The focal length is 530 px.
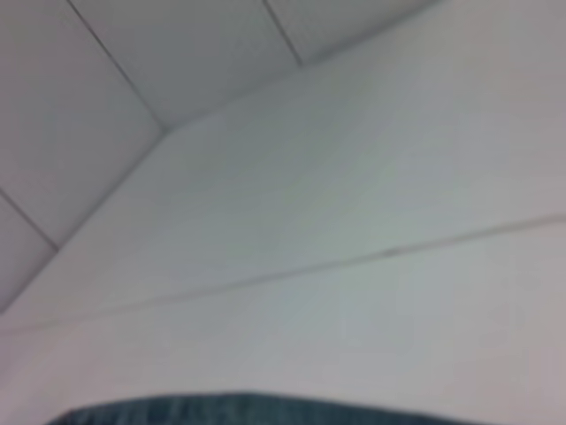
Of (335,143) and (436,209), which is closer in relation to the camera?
(436,209)

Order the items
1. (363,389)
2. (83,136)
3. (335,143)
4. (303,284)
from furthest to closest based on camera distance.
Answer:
(83,136), (335,143), (303,284), (363,389)

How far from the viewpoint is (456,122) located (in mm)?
510

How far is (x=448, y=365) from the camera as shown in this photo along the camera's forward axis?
297 mm

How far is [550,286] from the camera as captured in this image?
301 mm

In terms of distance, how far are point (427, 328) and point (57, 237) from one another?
2.548ft

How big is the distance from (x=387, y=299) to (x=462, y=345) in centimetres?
7.4

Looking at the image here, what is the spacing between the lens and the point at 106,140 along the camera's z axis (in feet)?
3.328

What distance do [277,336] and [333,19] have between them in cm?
60.9

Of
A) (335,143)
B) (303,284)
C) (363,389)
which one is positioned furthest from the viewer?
(335,143)

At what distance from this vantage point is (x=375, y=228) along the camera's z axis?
17.54 inches

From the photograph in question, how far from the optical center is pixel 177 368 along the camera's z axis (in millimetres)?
451

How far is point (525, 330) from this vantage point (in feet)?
0.940

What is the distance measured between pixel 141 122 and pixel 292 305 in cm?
75.3

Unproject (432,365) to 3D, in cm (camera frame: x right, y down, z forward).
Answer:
(8.1, 8.5, 30.2)

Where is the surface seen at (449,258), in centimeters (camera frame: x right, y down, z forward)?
(10.9, 3.0, 36.6)

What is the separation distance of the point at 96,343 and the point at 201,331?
17.5cm

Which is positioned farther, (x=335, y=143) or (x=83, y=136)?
(x=83, y=136)

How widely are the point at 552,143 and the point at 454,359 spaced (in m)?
0.200

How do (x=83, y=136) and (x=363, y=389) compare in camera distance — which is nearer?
(x=363, y=389)

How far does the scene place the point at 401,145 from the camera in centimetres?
53.7

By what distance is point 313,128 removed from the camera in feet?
2.340

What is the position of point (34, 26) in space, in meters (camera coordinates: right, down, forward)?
(-0.436, -0.322, 0.928)
